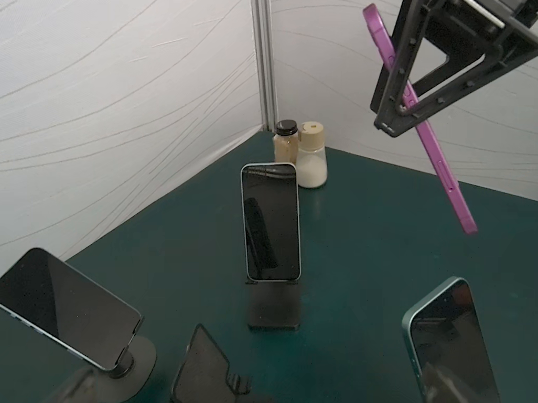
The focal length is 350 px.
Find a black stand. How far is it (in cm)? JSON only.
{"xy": [274, 298], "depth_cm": 49.2}
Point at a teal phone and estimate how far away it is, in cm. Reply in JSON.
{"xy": [442, 333], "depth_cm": 26.2}
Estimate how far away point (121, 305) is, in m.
0.41
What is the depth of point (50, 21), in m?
0.50
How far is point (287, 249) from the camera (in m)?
0.46
